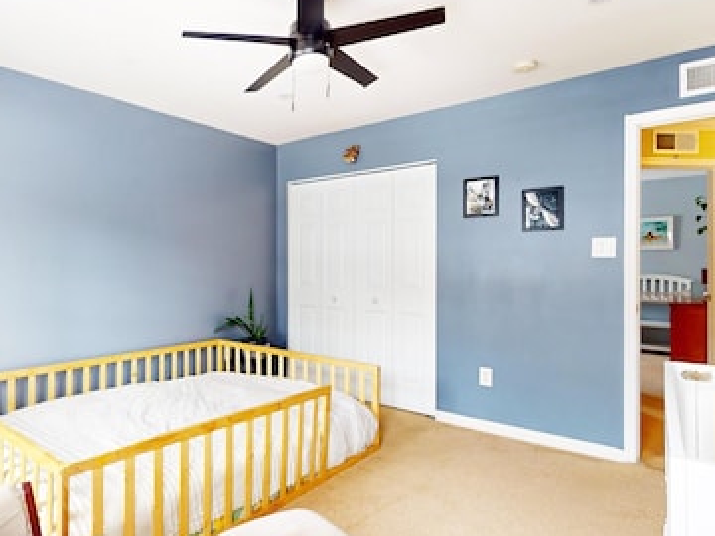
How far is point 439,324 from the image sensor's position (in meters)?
3.83

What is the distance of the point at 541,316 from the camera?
11.4ft

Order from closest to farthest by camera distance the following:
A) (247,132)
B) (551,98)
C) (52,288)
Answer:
1. (52,288)
2. (551,98)
3. (247,132)

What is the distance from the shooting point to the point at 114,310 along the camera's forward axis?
310cm

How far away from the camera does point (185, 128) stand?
3.62 metres

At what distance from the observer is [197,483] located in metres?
1.91

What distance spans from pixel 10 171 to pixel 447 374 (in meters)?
3.33

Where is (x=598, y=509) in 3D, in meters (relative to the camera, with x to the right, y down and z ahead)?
(1.12, 1.17, 2.58)

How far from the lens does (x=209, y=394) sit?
116 inches

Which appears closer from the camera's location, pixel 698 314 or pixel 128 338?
pixel 128 338

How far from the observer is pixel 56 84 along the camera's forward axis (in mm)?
2739

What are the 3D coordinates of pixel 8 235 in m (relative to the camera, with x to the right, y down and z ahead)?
(-2.11, -0.20, 2.51)

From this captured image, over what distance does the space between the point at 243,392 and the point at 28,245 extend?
165cm

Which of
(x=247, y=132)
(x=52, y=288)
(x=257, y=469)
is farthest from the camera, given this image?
(x=247, y=132)

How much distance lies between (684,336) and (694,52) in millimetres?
2607

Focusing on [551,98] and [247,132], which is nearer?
[551,98]

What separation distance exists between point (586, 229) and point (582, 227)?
0.03 meters

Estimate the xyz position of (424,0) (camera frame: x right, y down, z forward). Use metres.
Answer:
(0.27, -1.19, 2.18)

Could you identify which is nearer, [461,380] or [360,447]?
[360,447]

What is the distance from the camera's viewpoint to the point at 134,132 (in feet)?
10.5

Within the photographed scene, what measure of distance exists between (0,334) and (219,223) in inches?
75.4

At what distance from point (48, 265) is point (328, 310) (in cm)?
239

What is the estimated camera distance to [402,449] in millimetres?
3156
